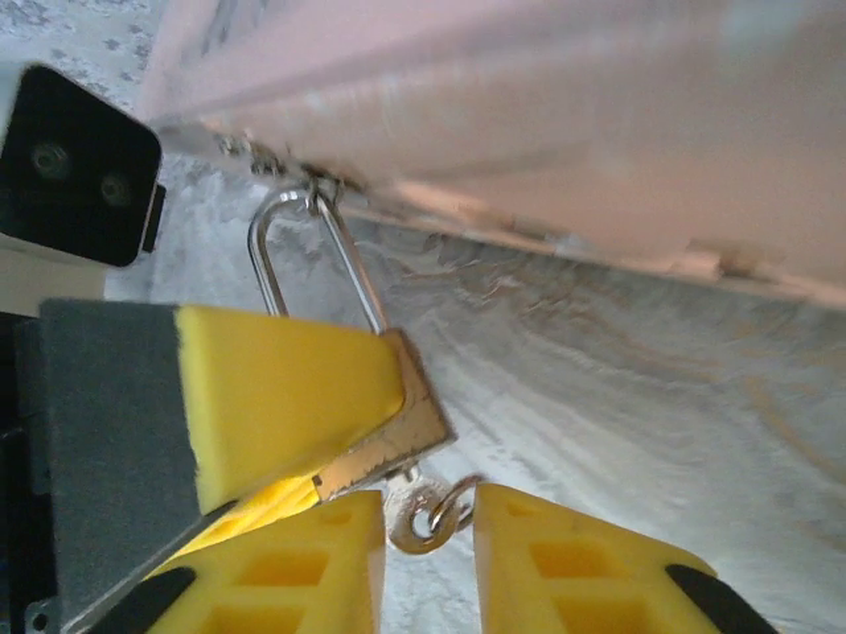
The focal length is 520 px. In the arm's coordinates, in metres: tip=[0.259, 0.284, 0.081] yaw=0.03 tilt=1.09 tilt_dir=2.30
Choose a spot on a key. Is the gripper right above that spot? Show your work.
Key: at (421, 509)
Where the gripper would land: (453, 511)
Offset right in the picture ~ -0.006 m
Offset up in the picture ~ 0.000 m
Picture right, in the arm's axes = (cos(yaw), sin(yaw)) = (cos(0.03), sin(0.03)) = (1.000, 0.030)
Picture up, in the arm's axes = (-sin(yaw), cos(yaw)) = (-0.030, 1.000)
Move = offset right * picture right + offset up * picture up = -0.006 * (1.000, 0.030) + 0.000 * (-0.030, 1.000) = (-0.006, 0.000) m
Target = tip + move = (0.259, 0.284) + (-0.006, 0.000) = (0.253, 0.284) m
Distance to move = sqrt((-0.006)**2 + 0.000**2) = 0.006 m
Lined up (within 0.02 m)? 0.006 < 0.02, so yes
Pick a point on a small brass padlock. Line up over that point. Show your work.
Small brass padlock: at (403, 436)
Where the gripper would land: (453, 511)
Offset right in the picture ~ -0.004 m
Offset up in the picture ~ 0.013 m
Picture right, in the arm's axes = (cos(yaw), sin(yaw)) = (cos(0.03), sin(0.03)) = (1.000, 0.030)
Picture up, in the arm's axes = (-sin(yaw), cos(yaw)) = (-0.030, 1.000)
Move = offset right * picture right + offset up * picture up = -0.004 * (1.000, 0.030) + 0.013 * (-0.030, 1.000) = (-0.004, 0.013) m
Target = tip + move = (0.259, 0.284) + (-0.004, 0.013) = (0.255, 0.297) m
Distance to move = sqrt((-0.004)**2 + 0.013**2) = 0.014 m
Lined up already (within 0.02 m)? 0.014 < 0.02, so yes
